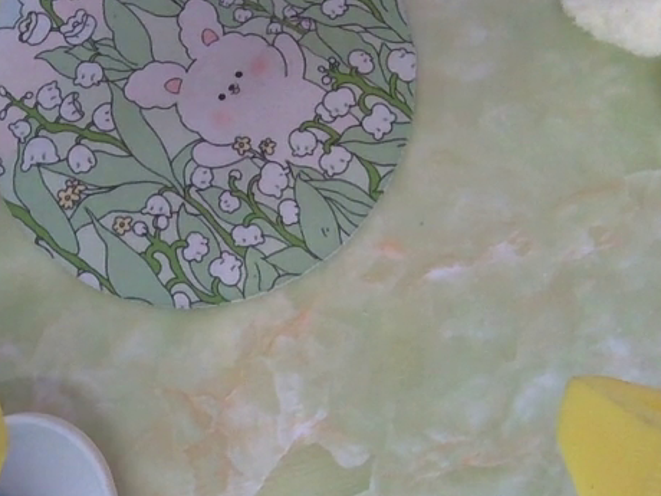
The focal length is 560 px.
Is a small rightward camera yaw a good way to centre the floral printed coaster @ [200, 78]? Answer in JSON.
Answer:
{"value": "no"}
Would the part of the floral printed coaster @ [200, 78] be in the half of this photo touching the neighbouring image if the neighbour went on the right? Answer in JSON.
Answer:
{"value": "no"}
